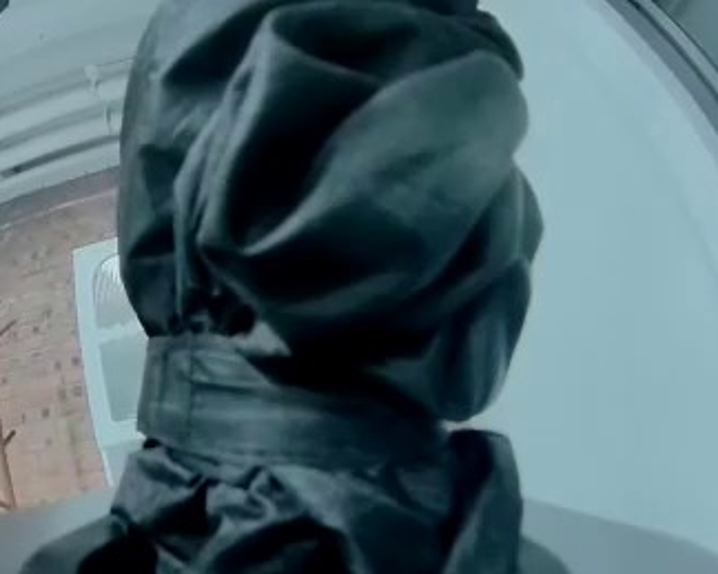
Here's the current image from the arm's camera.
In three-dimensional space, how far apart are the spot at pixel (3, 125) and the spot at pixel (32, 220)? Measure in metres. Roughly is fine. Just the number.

0.48

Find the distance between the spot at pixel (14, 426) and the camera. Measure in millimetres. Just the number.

815

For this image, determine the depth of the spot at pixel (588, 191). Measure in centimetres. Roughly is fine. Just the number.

72

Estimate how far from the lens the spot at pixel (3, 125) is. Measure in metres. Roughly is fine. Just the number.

0.81

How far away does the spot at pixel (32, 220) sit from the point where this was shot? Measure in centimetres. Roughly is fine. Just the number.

111

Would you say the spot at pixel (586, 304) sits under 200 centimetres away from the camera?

Yes

